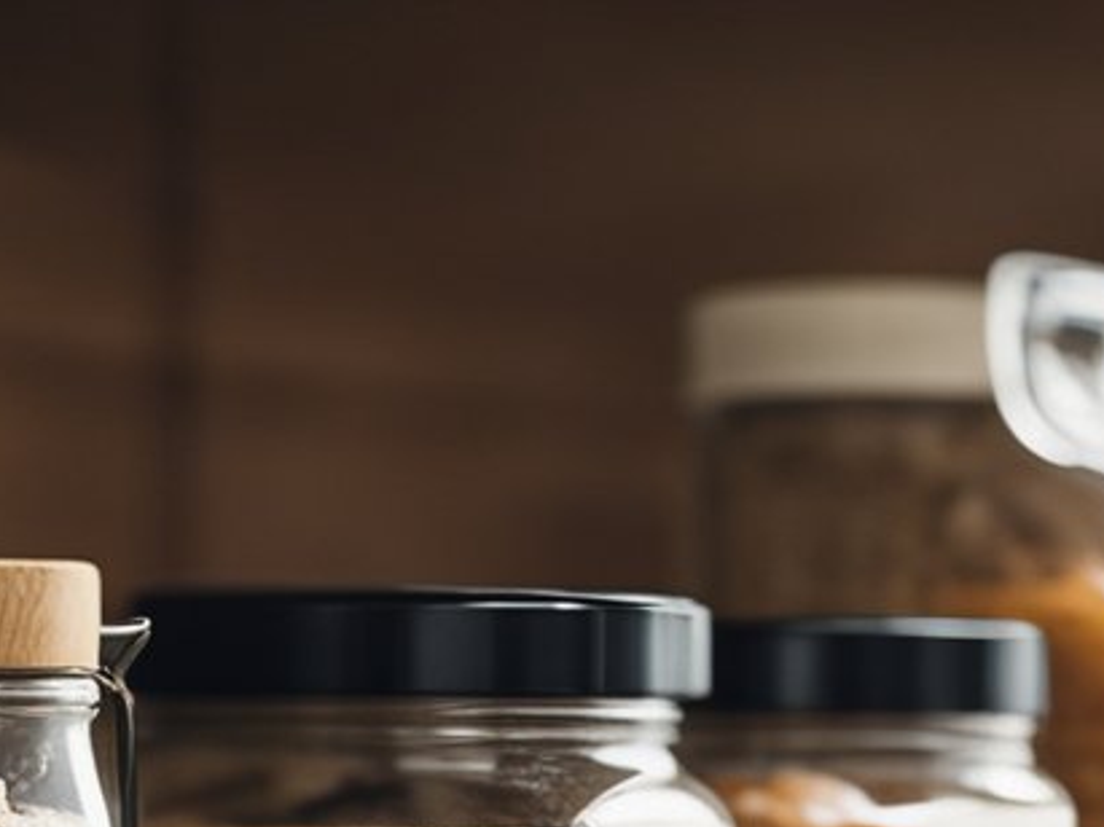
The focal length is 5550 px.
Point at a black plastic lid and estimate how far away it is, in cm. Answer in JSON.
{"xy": [423, 643], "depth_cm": 104.6}
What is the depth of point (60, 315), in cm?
136.5
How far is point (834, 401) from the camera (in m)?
1.313
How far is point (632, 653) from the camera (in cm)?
107.2
